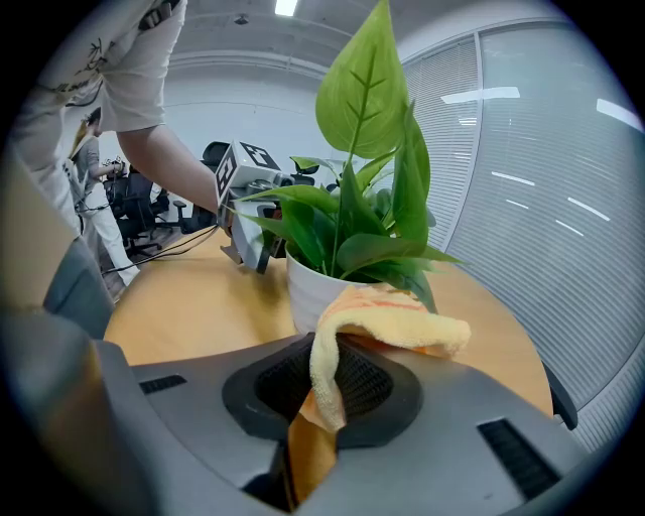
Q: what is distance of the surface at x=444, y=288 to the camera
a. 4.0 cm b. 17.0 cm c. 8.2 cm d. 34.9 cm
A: d.
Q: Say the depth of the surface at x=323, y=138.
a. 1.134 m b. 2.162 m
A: b.
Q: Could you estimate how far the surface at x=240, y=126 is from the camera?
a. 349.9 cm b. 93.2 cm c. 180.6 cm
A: c.
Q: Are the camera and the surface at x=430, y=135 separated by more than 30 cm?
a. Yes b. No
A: a.
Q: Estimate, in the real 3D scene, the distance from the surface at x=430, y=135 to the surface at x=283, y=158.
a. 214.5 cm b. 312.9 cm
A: a.
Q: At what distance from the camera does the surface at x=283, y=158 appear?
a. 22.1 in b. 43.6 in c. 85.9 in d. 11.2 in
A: c.
